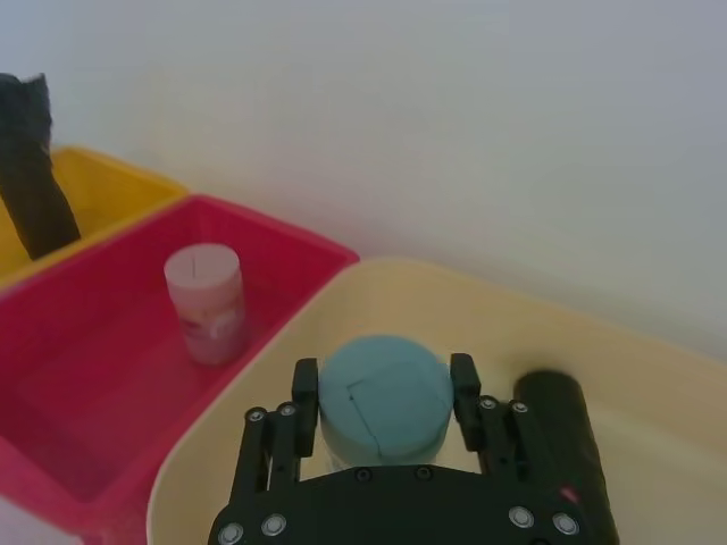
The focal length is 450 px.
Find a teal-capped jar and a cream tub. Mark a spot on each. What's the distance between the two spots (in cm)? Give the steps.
Teal-capped jar: at (383, 397), depth ~ 15.9 cm
Cream tub: at (477, 305), depth ~ 32.8 cm
Gap in the image plane ~ 7.9 cm
Depth gap = 32.8 - 15.9 = 16.9 cm
Distance = sqrt(gap in the image plane**2 + depth gap**2) = sqrt(7.9**2 + 16.9**2) = 18.7 cm
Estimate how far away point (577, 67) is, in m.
0.276
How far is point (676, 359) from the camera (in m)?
0.287
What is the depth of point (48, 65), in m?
0.518
